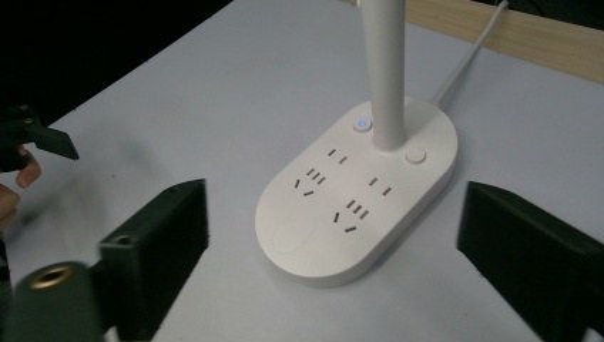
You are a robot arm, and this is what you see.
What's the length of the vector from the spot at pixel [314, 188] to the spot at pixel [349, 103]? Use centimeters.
12.3 centimetres

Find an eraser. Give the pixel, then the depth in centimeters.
not in view

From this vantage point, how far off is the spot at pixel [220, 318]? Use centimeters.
23.5 centimetres

